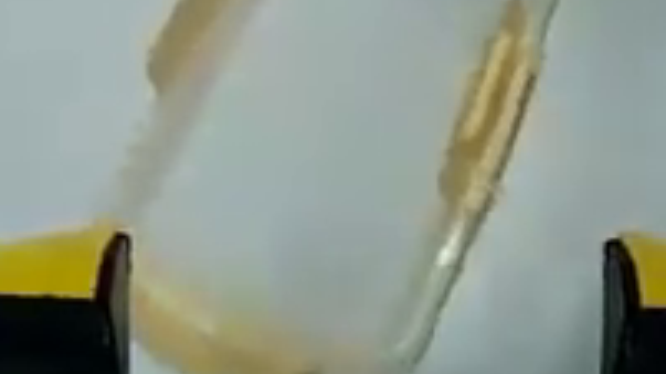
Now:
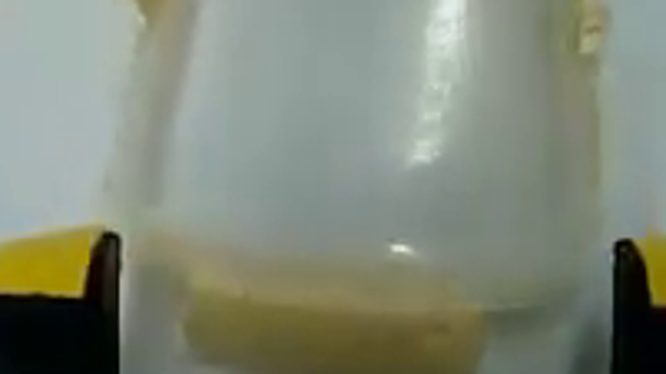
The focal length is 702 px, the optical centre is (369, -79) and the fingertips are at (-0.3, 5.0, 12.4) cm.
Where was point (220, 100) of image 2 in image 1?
[198, 169]
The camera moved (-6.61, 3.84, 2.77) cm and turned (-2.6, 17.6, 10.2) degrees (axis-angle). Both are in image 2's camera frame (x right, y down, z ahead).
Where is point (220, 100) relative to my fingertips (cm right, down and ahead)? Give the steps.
In image 1: (198, 169)
Lens distortion: large, but it has little effect on this depth
Without the rotation = (198, 169) rotated by (2.6, -17.6, -10.2) degrees = (1, 211)
Disparity in x = 1 - 220 = -219 px
Pixels from centre = 1 - 369 = -368 px
Depth = (focal length * move right - pixels from centre * move ahead) / disparity = (702 * (-6.61) - (-368) * 2.77) / (-219) = (-4640.22 - (-1019.36)) / (-219) = -3620.86 / (-219) = 16.5 cm
Right of the camera ~ -3.6 cm
Down from the camera ~ 4.4 cm
Offset = (right, down, depth) - fingertips = (-3.6, 4.4, 16.5) - (-0.3, 5.0, 12.4) = (-3.3, -0.6, 4.1) cm
Between the fingers? no
